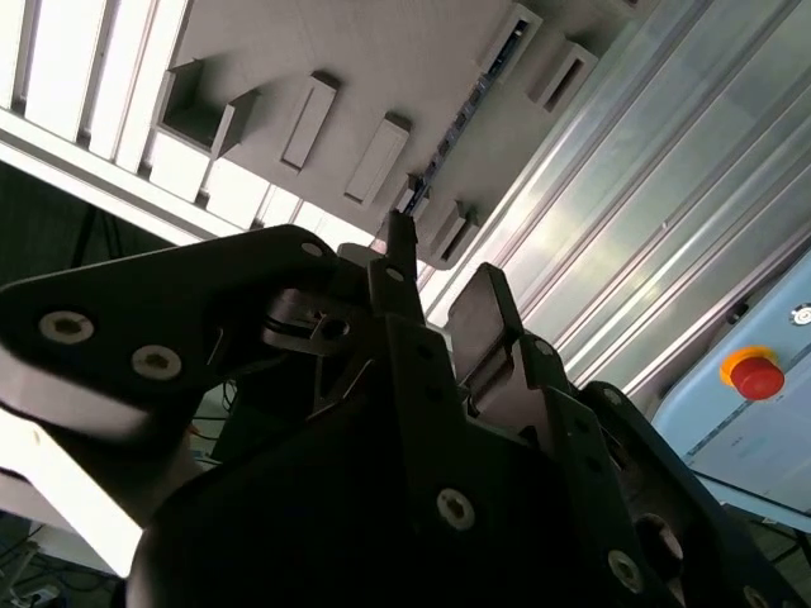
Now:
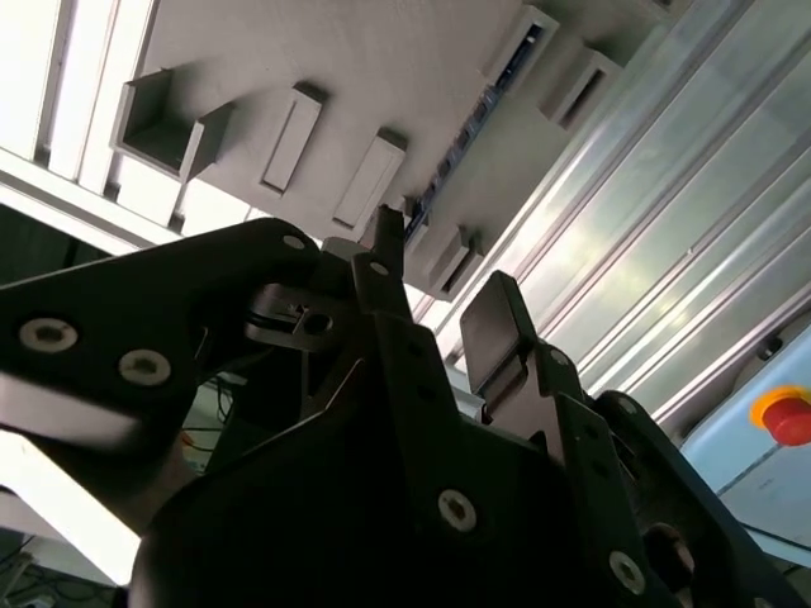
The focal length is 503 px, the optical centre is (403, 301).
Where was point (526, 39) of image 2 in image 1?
[514, 33]
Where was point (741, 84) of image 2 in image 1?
[705, 73]
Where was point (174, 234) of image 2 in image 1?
[199, 211]
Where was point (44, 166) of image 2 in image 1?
[85, 147]
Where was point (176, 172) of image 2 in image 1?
[208, 150]
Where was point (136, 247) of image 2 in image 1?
[163, 223]
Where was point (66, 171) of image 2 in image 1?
[104, 152]
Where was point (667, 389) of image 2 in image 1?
[642, 358]
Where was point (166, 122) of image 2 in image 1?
[199, 106]
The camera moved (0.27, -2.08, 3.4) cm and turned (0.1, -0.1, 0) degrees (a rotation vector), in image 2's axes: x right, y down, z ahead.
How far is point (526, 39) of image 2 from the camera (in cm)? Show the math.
Same point in image 1: (514, 33)
Lens distortion: small
With the camera's turn undone = (514, 33) rotated by (-0.1, 0.1, 0) degrees = (515, 34)
Parallax in x = 515 − 526 = -11 px
Pixels from centre = 515 − 403 = 112 px
Depth = (focal length × move right − pixels from centre × move ahead) ÷ parallax = (503 × 0.27 − 112 × 3.4) ÷ (-11) = (135.81 − 380.8) ÷ (-11) = -244.99 ÷ (-11) = 22.3 cm
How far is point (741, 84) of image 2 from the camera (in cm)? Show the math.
Same point in image 1: (705, 73)
Lens distortion: small
With the camera's turn undone = (705, 73) rotated by (-0.1, 0.1, 0) degrees = (706, 74)
Parallax in x = 706 − 741 = -35 px
Pixels from centre = 706 − 403 = 303 px
Depth = (focal length × move right − pixels from centre × move ahead) ÷ parallax = (503 × 0.27 − 303 × 3.4) ÷ (-35) = (135.81 − 1030.2) ÷ (-35) = -894.39 ÷ (-35) = 25.6 cm
